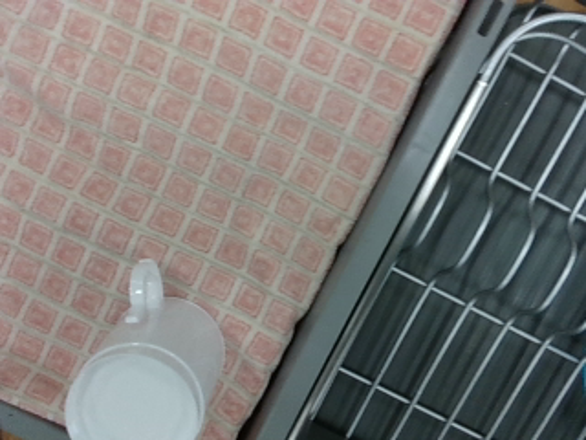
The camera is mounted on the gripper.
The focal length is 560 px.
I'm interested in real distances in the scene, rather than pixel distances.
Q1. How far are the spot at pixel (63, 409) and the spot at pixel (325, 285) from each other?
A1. 17.5 cm

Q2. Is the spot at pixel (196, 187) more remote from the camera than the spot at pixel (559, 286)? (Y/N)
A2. N

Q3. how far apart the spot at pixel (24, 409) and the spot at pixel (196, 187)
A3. 16.9 cm

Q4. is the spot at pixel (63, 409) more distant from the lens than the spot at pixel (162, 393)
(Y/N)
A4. Y

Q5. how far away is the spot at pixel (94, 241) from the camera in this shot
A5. 34.1 cm

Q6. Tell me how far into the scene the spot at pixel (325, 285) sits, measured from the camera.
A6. 34.3 cm

